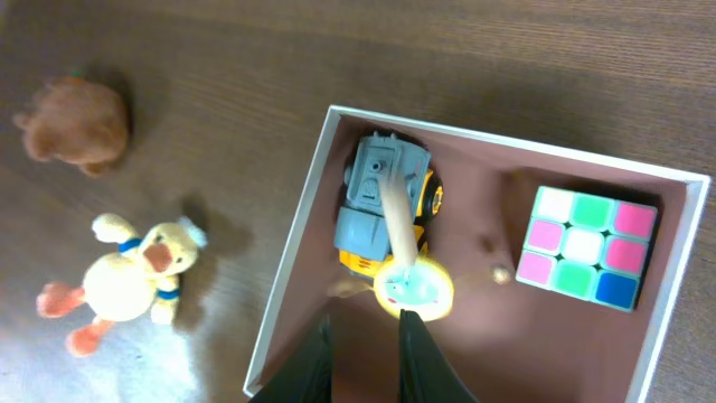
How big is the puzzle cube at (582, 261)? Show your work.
Physical span ≈ 5.6 cm
Edge pixels: (573, 296), (599, 197)
Span in the image = √((599 − 573)² + (296 − 197)²) = 102 px
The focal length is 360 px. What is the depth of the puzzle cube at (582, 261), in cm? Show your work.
Distance = focal length × physical span ÷ span in the image = 360 × 5.6 ÷ 102 = 19.8 cm
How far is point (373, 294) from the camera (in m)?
0.298
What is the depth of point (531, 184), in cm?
26.1
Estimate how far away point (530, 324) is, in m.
0.250
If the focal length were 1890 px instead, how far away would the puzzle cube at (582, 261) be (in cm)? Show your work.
Distance = focal length × physical span ÷ span in the image = 1890 × 5.6 ÷ 102 = 103.8 cm
